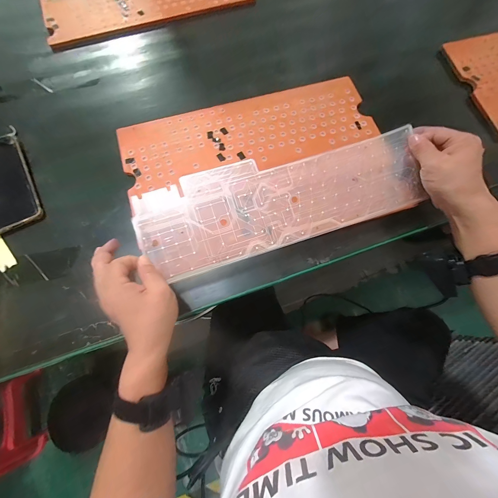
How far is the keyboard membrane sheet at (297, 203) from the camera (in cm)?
33.7
